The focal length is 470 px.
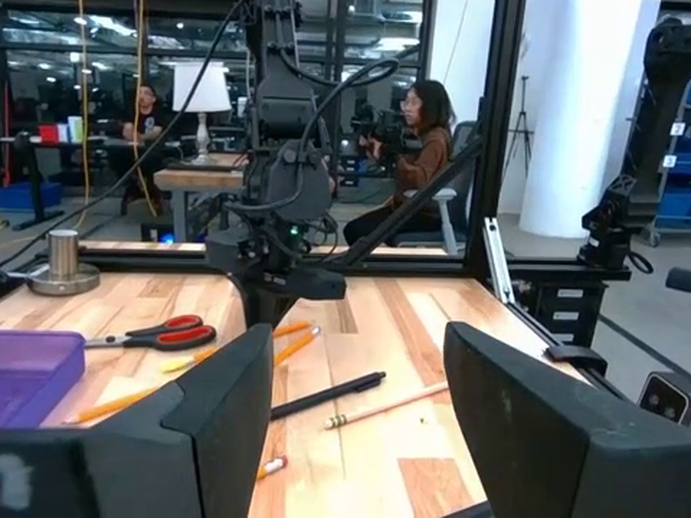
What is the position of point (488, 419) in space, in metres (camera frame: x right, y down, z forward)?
(0.026, 0.029, 0.086)

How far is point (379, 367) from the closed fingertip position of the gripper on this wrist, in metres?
0.414

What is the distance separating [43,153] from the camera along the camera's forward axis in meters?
3.853

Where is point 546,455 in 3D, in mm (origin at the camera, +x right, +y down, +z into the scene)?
(29, 29, 69)

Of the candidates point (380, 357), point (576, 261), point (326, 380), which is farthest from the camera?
point (576, 261)

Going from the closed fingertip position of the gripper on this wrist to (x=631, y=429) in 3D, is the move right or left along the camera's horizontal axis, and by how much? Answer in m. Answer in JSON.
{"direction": "right", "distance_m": 0.032}

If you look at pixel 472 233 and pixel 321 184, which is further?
pixel 472 233

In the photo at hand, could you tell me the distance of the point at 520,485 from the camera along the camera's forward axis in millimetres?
76

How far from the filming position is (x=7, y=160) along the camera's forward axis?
3.864 metres

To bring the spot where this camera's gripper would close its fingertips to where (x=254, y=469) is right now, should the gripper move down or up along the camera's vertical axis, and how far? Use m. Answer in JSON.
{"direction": "down", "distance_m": 0.019}

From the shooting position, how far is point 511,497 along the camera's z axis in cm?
7.9

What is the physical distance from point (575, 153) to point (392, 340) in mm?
4052

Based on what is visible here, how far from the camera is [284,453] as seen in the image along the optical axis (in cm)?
36.8

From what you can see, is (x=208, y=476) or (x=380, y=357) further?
(x=380, y=357)

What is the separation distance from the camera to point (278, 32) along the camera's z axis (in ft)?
1.519

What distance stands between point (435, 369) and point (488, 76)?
494 mm

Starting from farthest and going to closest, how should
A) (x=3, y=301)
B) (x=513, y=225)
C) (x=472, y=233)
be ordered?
(x=513, y=225) → (x=472, y=233) → (x=3, y=301)

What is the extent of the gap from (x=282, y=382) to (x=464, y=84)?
14.295 feet

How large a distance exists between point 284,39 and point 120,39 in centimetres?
425.7

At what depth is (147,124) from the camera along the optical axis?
3553 mm

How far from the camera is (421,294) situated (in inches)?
29.02

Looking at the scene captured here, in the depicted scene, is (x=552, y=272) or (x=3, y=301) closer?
(x=3, y=301)

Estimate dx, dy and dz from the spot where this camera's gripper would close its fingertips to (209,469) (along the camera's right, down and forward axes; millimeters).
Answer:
(-22, 8, -49)

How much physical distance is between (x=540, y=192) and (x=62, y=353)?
14.223 ft

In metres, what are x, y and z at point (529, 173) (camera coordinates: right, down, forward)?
(1.668, -0.781, 4.337)

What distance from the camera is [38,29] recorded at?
3.899m
